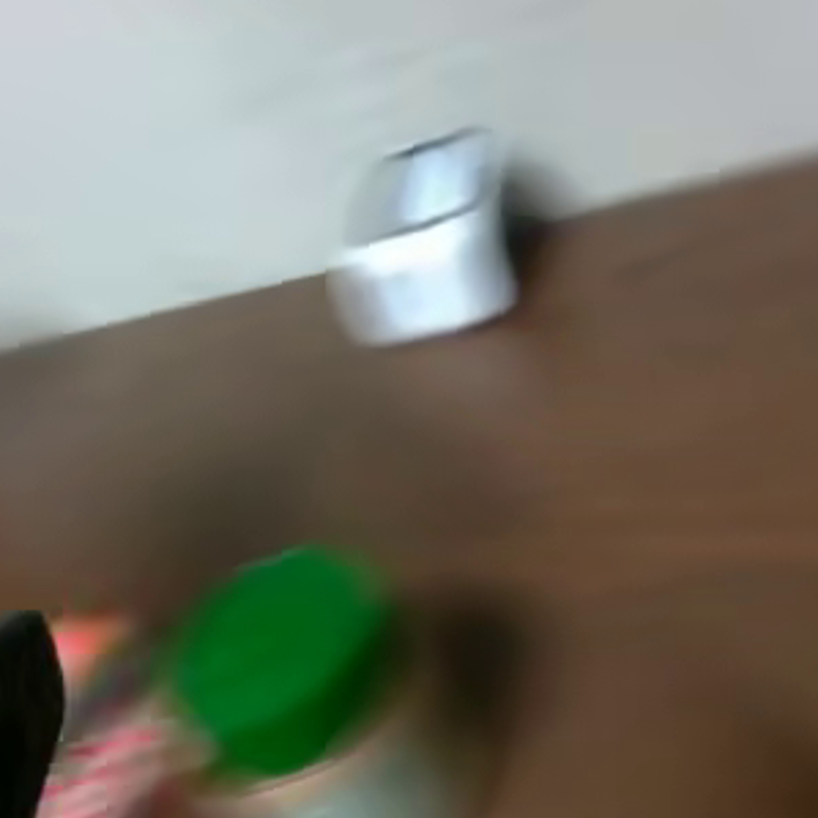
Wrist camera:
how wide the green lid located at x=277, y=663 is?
6.0 cm
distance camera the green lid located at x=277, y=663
23.6 cm
